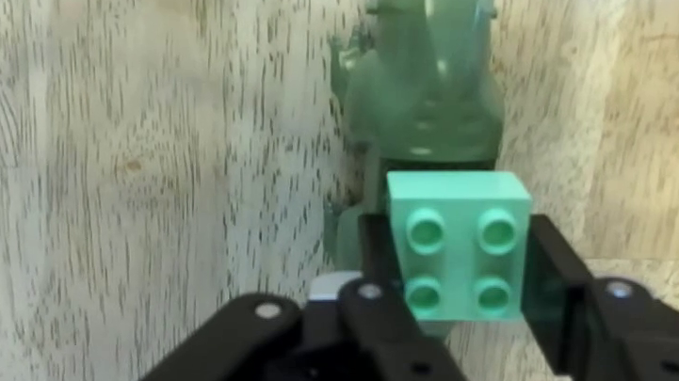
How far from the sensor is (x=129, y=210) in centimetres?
22.8

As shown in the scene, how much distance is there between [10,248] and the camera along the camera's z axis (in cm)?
22.7

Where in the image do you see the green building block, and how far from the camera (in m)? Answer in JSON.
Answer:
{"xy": [459, 247], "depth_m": 0.160}

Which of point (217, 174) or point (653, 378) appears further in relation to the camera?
point (217, 174)

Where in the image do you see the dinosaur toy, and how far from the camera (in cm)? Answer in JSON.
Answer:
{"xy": [436, 39], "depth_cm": 16.8}

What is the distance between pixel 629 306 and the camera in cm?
12.3

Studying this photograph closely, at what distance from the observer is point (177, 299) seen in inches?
9.45

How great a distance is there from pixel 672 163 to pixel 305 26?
0.139 metres

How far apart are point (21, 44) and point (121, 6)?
0.107 feet

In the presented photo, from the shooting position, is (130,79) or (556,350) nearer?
(556,350)

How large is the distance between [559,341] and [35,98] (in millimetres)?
167

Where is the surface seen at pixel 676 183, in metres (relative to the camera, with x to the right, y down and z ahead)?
(0.121, -0.002, 0.250)

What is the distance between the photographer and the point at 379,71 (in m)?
0.181

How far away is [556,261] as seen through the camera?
0.142 m

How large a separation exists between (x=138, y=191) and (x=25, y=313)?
2.32 inches

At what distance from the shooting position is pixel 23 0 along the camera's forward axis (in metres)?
0.203

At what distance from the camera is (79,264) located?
23.2 cm

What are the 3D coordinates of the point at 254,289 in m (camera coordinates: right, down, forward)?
(-0.030, 0.035, 0.243)

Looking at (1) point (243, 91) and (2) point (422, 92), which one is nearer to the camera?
(2) point (422, 92)
